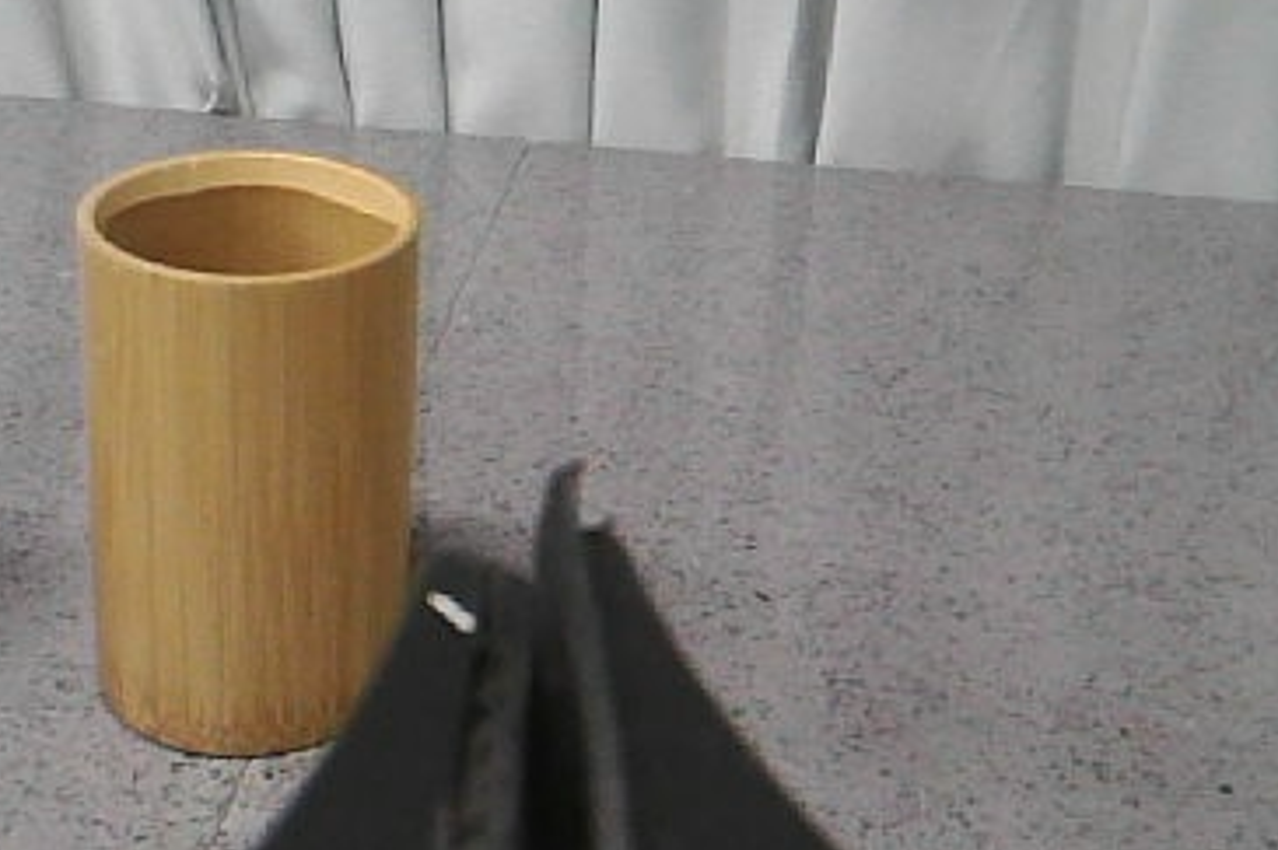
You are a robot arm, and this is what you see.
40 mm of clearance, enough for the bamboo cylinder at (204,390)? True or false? False.
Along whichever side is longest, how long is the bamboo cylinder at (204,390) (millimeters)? At its longest, the bamboo cylinder at (204,390) measures roughly 150 mm.
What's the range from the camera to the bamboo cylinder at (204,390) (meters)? From the lens, the bamboo cylinder at (204,390) is about 0.386 m away.
